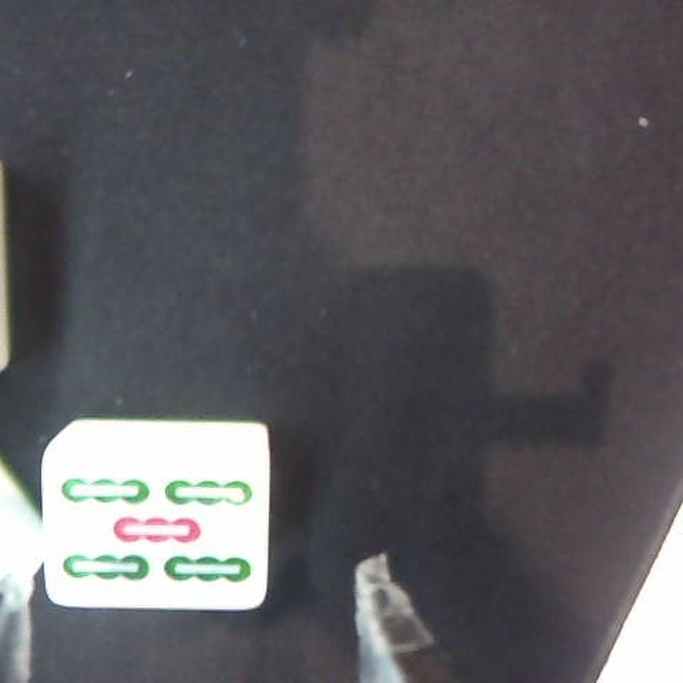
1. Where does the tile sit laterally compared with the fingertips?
Left 1.0 cm
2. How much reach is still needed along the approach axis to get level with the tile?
3.5 cm
